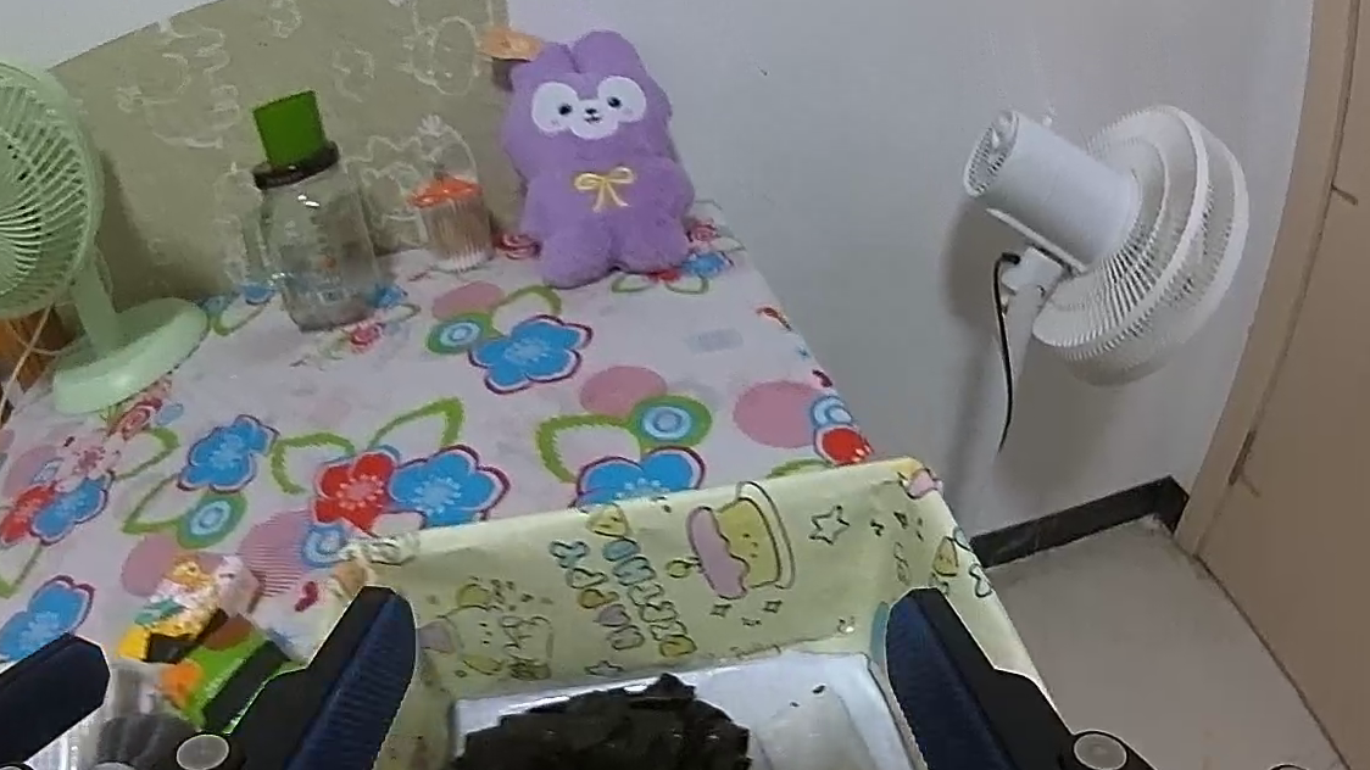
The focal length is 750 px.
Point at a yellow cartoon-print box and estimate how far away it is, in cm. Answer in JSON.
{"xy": [656, 580], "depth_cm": 24.6}
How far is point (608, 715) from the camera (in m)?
0.228
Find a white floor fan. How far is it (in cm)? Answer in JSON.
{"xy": [1107, 239], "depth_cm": 58.4}
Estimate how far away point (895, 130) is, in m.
0.706
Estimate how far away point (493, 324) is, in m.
0.541
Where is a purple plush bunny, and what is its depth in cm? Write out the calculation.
Location: (601, 166)
Endpoints: (516, 173), (674, 144)
Span in pixels = √((674 - 516)² + (173 - 144)²) = 161 px
Real span ≈ 12.9 cm
Distance = focal length · real span / span in pixels = 750 · 12.9 / 161 = 60.1 cm
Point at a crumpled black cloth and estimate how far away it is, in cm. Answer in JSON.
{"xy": [619, 763], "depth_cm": 22.4}
